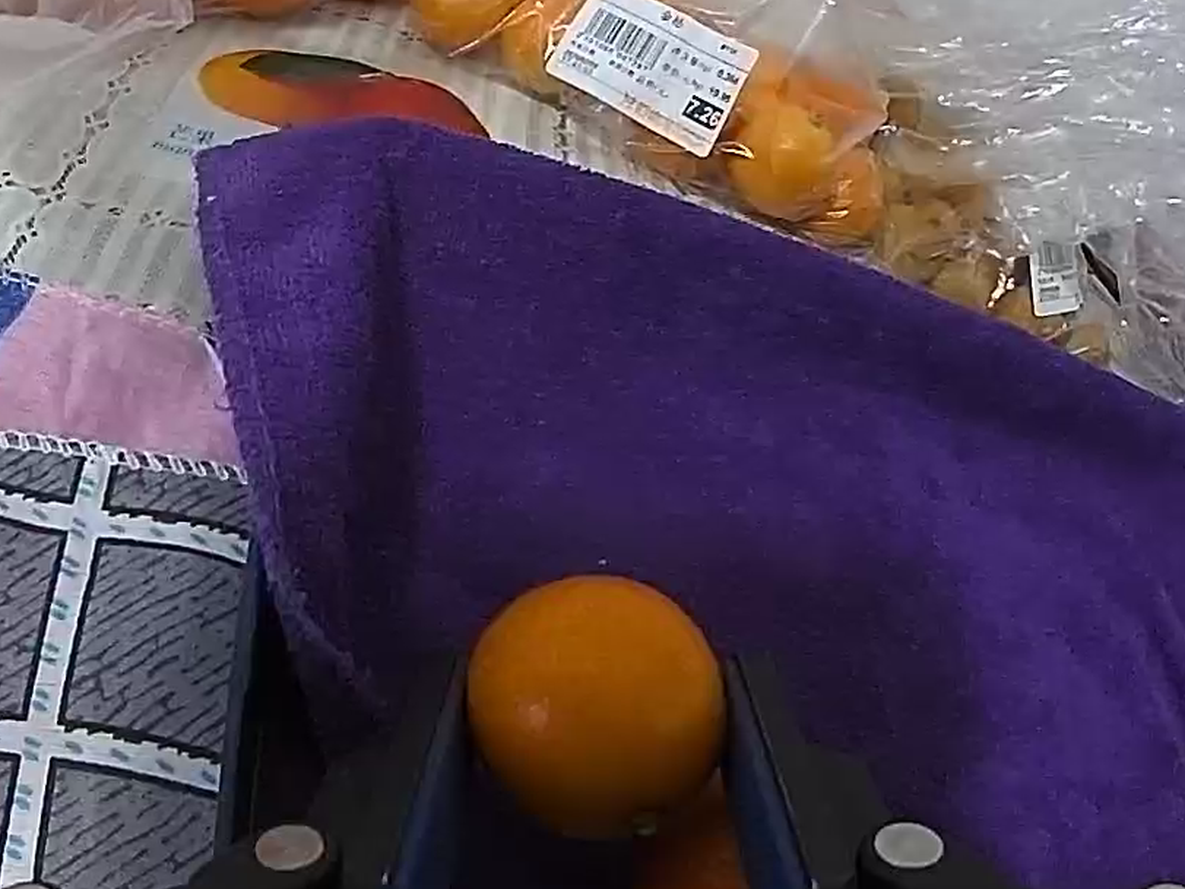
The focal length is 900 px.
Any idea how wide the orange at pixel <589, 690> is (cm)? Round it. Don't use digits.

Three centimetres.

Which of the purple towel and the orange at pixel <589, 690> is at the front, depth-wise?

The orange.

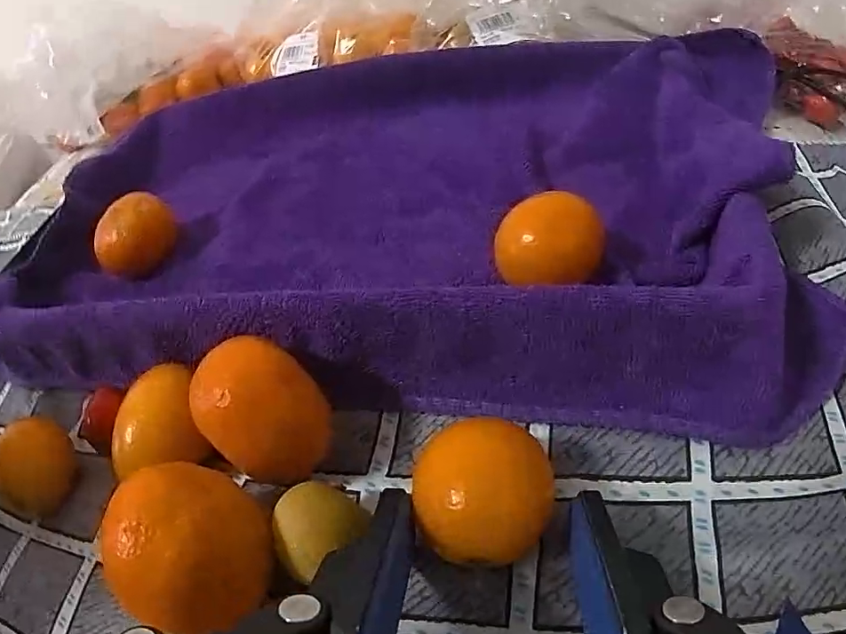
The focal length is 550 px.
Which of the red fruit at pixel <98, 419> and the orange at pixel <482, 479> is at the front, depth-wise?

The orange.

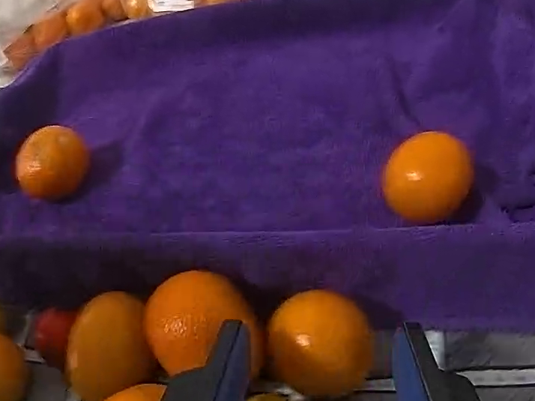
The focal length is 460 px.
Which of the towel and the orange at pixel <426, 172> is at the front, depth-wise?

The orange.

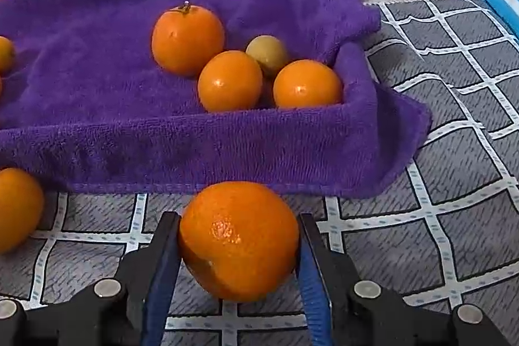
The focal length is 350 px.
Which of the large round orange at pixel <238, 230> and the purple towel at pixel <152, 125> is at the front, depth-wise?

The large round orange.

